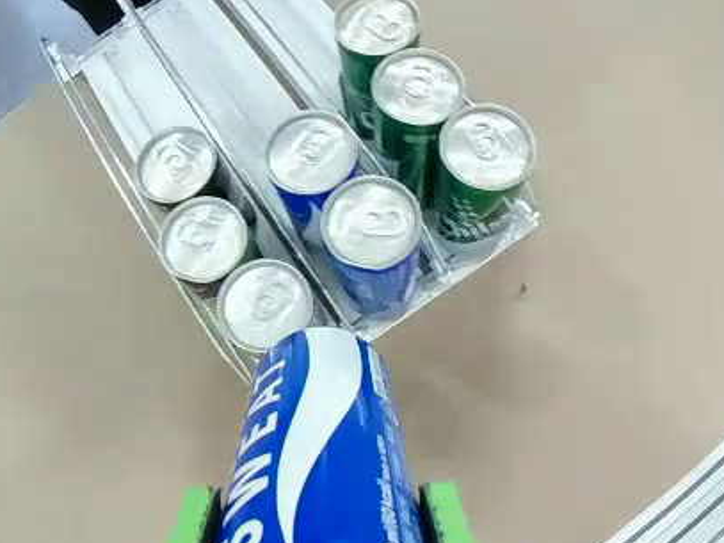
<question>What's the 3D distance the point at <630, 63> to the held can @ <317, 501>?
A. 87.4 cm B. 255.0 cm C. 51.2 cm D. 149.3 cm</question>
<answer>C</answer>
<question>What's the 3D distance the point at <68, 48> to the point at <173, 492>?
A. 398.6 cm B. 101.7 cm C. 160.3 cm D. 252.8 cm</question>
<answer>C</answer>
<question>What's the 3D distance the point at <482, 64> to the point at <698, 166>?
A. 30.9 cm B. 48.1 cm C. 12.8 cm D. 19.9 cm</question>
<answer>D</answer>
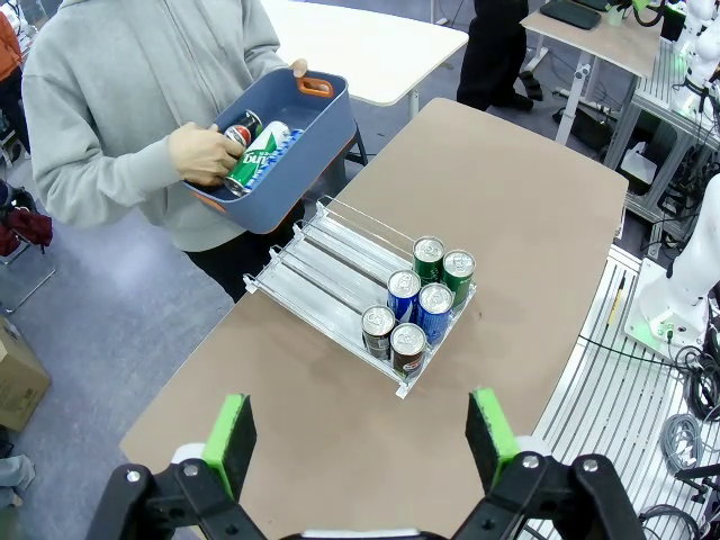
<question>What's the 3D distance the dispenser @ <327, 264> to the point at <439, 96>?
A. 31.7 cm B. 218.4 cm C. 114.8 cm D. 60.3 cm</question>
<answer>B</answer>
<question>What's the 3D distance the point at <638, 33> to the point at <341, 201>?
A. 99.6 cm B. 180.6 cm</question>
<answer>B</answer>
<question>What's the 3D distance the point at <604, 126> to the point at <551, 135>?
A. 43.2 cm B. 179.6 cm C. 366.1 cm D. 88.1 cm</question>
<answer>A</answer>
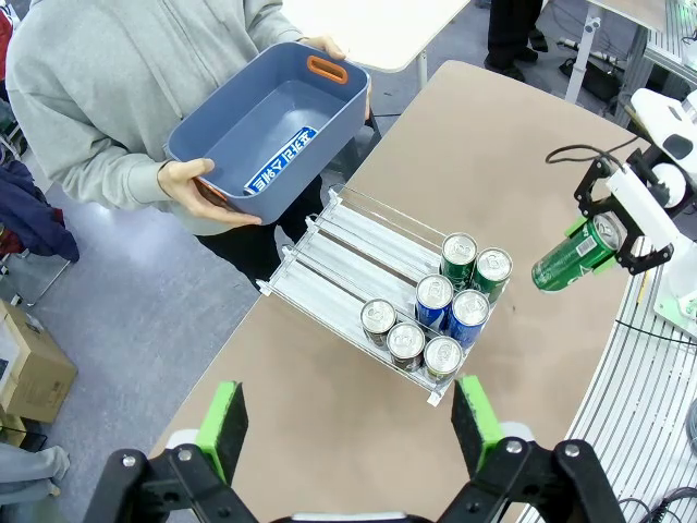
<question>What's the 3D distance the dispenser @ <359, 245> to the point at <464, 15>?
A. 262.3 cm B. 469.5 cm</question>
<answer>A</answer>
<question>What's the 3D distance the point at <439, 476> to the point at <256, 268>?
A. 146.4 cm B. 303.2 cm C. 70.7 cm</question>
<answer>C</answer>
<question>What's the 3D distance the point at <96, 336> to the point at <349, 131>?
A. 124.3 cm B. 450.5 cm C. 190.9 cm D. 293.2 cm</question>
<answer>C</answer>
